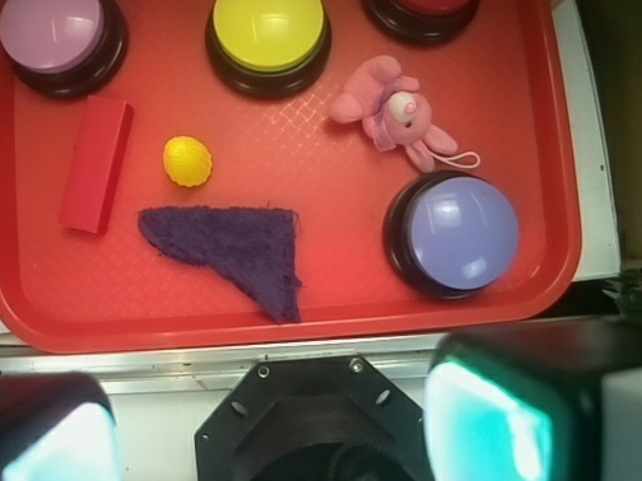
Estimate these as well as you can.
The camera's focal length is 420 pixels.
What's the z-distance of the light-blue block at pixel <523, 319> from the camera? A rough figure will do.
I can't spot any light-blue block.
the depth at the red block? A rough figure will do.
28 cm
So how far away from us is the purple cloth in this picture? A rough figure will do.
29 cm
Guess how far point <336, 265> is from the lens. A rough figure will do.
30 cm
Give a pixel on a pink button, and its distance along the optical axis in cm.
<52, 24>, 26 cm
